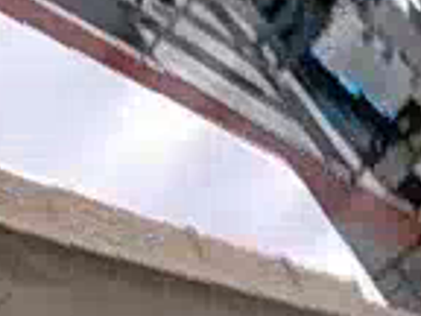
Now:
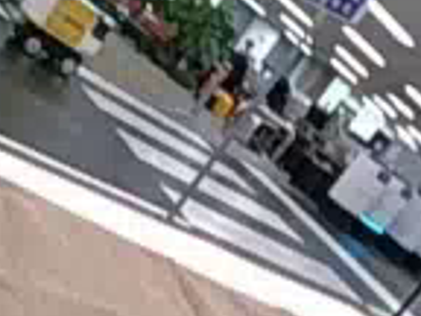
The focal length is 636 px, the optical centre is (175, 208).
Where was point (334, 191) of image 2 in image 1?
[317, 48]
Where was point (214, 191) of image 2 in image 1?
[192, 36]
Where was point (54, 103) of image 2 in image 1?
out of view
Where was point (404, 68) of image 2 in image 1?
out of view
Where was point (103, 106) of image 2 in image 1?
out of view
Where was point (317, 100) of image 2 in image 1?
out of view
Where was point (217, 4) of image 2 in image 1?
out of view
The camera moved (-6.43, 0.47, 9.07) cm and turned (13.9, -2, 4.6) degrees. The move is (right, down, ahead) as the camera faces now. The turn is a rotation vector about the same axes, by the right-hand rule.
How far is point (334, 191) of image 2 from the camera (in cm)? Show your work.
Same point in image 1: (317, 48)
Lens distortion: small
Without the rotation = (317, 48) rotated by (-13.9, 2, -4.6) degrees = (329, 193)
Disparity in x = 329 - 334 = -5 px, too small to triangulate
Depth by eye ≈ 874.5 cm
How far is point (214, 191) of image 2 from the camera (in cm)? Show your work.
Same point in image 1: (192, 36)
Lens distortion: small
Without the rotation = (192, 36) rotated by (-13.9, 2, -4.6) degrees = (206, 192)
Disparity in x = 206 - 214 = -8 px, too small to triangulate
Depth by eye ≈ 569.2 cm
